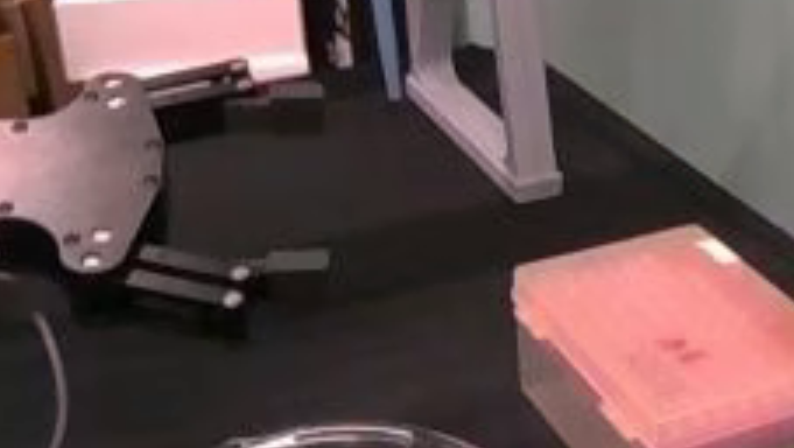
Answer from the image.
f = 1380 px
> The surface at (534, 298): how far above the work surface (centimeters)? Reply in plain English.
The surface at (534, 298) is 5.2 cm above the work surface.
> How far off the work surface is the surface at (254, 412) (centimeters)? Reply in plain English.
Measured up from the work surface, the surface at (254, 412) is at 0.0 cm.
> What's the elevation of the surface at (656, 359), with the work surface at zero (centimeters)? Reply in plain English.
The surface at (656, 359) is 5.3 cm above the work surface.
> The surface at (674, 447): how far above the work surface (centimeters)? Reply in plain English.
The surface at (674, 447) is 4.4 cm above the work surface.
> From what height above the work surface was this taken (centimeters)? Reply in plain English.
The camera is 31.1 cm above the work surface.
